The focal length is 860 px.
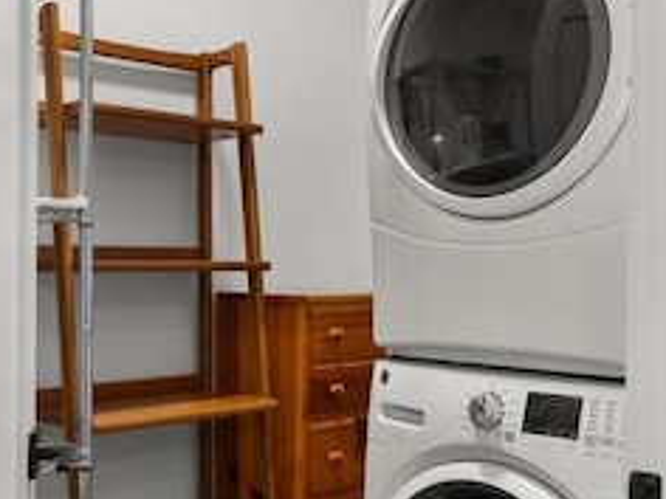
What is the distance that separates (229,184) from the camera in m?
2.40

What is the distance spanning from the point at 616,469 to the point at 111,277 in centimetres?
134

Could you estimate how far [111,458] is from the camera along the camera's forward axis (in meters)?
2.14

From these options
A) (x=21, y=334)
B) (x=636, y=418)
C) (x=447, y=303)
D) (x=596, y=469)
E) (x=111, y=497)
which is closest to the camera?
(x=21, y=334)

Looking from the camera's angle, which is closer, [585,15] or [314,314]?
[585,15]

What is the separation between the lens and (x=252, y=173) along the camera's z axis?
2263 millimetres

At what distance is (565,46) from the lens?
145cm

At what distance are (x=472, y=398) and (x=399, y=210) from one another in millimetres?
414

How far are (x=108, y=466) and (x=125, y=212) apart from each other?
640mm

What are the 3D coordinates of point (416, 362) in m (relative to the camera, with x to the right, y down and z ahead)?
(0.17, 0.23, 1.71)

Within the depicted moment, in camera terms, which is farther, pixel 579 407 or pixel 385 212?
pixel 385 212

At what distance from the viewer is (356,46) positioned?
9.15 ft

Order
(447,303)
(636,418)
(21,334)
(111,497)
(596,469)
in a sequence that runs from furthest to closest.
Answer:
1. (111,497)
2. (447,303)
3. (596,469)
4. (636,418)
5. (21,334)

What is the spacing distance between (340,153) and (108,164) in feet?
2.63

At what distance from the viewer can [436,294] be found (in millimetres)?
1634

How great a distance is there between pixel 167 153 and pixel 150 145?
0.05 meters

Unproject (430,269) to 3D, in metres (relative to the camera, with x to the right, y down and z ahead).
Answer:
(0.18, 0.04, 1.65)

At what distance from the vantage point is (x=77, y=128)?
2005mm

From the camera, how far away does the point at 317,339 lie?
2155 millimetres

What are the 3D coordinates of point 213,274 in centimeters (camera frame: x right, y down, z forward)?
(-33, 7, 235)

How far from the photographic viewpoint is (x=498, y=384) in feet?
4.89

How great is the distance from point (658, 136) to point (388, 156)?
0.84m

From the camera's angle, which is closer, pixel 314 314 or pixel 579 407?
pixel 579 407
